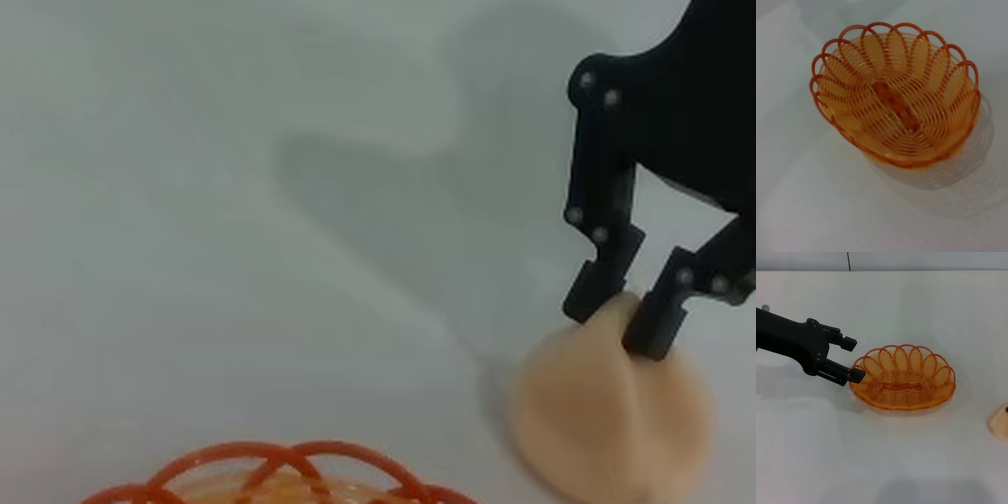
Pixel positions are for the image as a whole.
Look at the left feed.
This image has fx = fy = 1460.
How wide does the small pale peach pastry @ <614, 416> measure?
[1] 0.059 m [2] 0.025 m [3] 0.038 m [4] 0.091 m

1

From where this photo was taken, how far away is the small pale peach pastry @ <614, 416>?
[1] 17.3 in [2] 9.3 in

1

